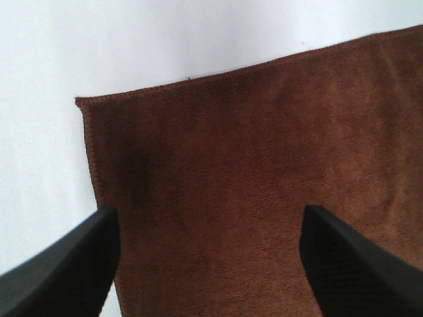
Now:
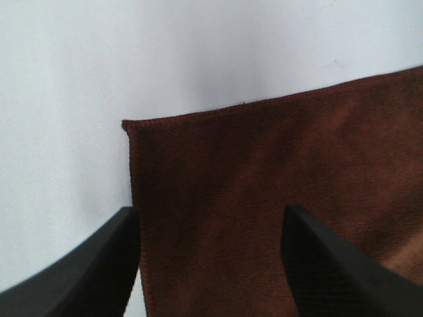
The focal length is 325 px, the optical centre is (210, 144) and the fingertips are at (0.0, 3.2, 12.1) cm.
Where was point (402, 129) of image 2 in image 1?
[331, 97]
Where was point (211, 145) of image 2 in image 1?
[160, 117]
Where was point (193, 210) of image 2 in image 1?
[148, 175]
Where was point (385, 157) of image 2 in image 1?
[316, 122]
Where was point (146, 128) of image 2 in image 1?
[98, 104]
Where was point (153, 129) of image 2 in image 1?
[104, 105]
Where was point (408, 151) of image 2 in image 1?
[336, 117]
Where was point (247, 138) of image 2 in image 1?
[192, 110]
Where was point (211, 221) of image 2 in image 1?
[165, 184]
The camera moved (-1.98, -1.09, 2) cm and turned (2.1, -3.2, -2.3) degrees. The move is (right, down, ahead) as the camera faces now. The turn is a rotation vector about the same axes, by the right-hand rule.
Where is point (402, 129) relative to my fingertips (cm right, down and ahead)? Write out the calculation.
In image 1: (331, 97)
Lens distortion: small
With the camera's turn undone = (331, 97) rotated by (-2.1, 3.2, 2.3) degrees = (353, 114)
Shift in x = 353 - 402 = -49 px
Pixels from centre = 353 - 210 = 143 px
Depth = (focal length · move right - pixels from centre · move ahead) / shift = (325 · (-1.98) - 143 · 2) / (-49) = (-643.5 - 286) / (-49) = -929.5 / (-49) = 19.0 cm
Right of the camera = (x - centre x) · depth / focal length = (402 - 210) · 19.0 / 325 = 11.2 cm
Down from the camera = (y - centre y) · depth / focal length = (129 - 144) · 19.0 / 325 = -0.9 cm
From the fingertips = (right, down, depth) - fingertips = (11.2, -0.9, 19.0) - (0.0, 3.2, 12.1) = (11.2, -4.1, 6.9) cm
Between the fingers? no
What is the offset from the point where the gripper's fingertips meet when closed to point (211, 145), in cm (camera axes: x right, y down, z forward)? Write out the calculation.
In image 1: (160, 117)
Lens distortion: small
With the camera's turn undone = (160, 117) rotated by (-2.1, 3.2, 2.3) degrees = (179, 128)
Shift in x = 179 - 211 = -32 px
Pixels from centre = 179 - 210 = -31 px
Depth = (focal length · move right - pixels from centre · move ahead) / shift = (325 · (-1.98) - (-31) · 2) / (-32) = (-643.5 - (-62)) / (-32) = -581.5 / (-32) = 18.2 cm
Right of the camera = (x - centre x) · depth / focal length = (211 - 210) · 18.2 / 325 = 0.1 cm
Down from the camera = (y - centre y) · depth / focal length = (145 - 144) · 18.2 / 325 = 0.1 cm
From the fingertips = (right, down, depth) - fingertips = (0.1, 0.1, 18.2) - (0.0, 3.2, 12.1) = (0.1, -3.1, 6.1) cm
Between the fingers? no
